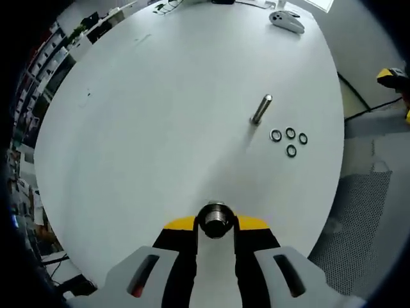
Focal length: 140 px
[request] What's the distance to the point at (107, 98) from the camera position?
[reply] roughly 209 mm
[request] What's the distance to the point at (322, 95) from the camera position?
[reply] roughly 199 mm
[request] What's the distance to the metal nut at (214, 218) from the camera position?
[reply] roughly 95 mm
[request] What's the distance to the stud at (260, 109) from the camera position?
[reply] roughly 149 mm
